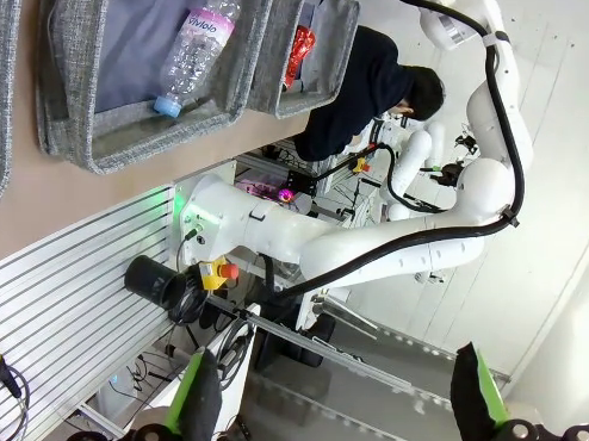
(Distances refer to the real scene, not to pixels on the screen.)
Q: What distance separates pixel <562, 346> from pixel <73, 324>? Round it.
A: 3.5 m
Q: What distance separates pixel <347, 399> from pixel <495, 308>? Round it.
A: 1.6 m
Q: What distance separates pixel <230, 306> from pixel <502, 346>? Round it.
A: 3.4 m
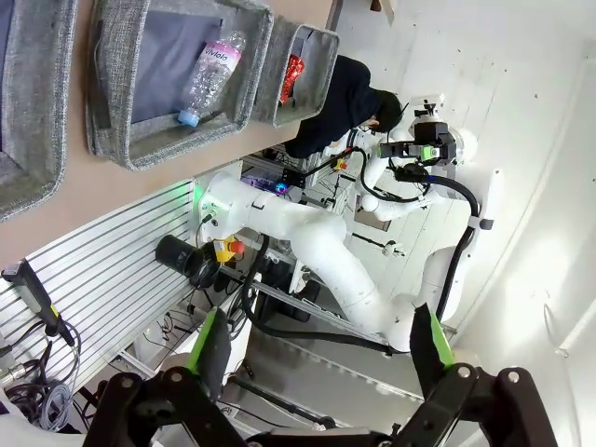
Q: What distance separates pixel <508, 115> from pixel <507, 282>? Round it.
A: 1.7 m
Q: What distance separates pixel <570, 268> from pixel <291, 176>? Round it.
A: 2.2 m
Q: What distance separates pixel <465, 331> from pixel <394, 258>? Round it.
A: 1.3 m
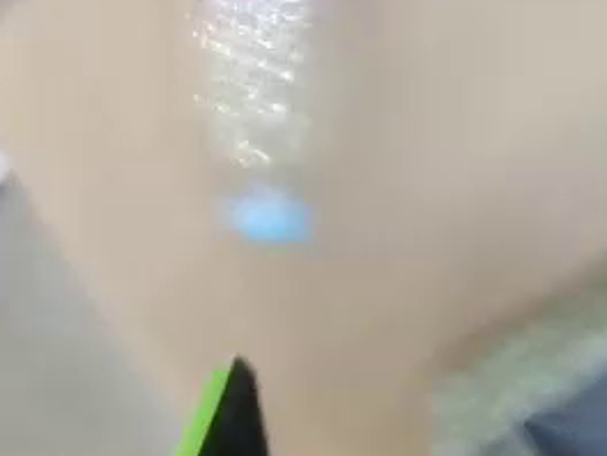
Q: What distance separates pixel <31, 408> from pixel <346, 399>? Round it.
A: 1.2 m
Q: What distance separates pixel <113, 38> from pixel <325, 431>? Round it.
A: 0.2 m
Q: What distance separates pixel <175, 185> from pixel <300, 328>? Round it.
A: 0.1 m
